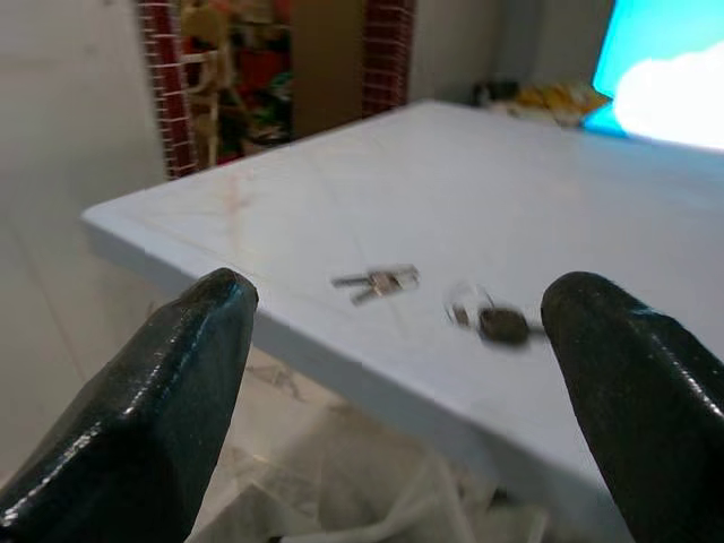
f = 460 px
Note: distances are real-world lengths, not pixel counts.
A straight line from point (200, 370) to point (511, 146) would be 32.8 inches long.
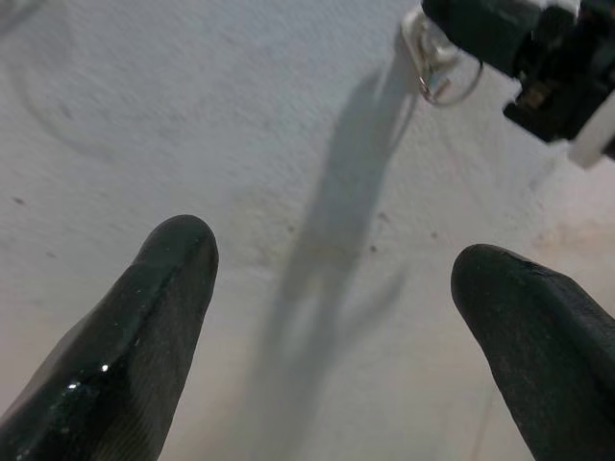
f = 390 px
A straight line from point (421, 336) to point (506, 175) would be 5.7 inches long.
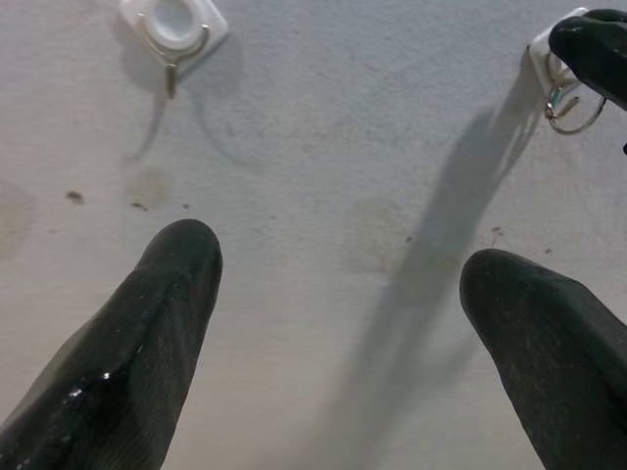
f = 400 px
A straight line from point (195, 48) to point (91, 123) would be 2.8 inches long.
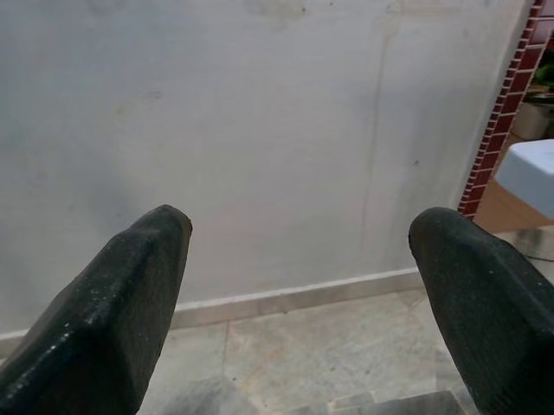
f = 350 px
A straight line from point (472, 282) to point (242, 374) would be 38.5 inches long.
